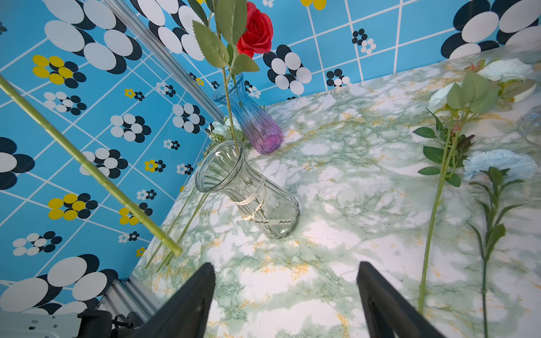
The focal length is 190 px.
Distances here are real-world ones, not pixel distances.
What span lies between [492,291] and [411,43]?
491mm

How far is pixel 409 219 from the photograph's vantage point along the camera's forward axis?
1.055 feet

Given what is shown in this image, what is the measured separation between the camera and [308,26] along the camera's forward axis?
516mm

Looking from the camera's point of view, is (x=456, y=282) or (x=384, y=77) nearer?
(x=456, y=282)

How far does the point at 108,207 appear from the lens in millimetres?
644

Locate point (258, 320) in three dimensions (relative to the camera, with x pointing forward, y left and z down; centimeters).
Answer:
(34.6, 4.1, 26.7)

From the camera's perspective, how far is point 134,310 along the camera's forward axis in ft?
1.678

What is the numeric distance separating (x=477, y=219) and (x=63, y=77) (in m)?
1.044

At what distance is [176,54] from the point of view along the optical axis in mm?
763

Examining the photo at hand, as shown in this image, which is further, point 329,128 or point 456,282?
point 329,128

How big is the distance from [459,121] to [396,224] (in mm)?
208

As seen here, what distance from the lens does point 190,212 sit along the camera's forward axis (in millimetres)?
638

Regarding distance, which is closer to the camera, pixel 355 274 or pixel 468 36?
pixel 355 274

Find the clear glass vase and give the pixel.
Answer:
[246,190]

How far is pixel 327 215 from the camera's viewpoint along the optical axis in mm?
395

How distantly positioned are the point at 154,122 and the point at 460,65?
3.231 ft

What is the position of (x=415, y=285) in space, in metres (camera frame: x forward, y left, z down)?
(0.273, -0.193, 0.162)

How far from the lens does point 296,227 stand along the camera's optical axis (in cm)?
41.8
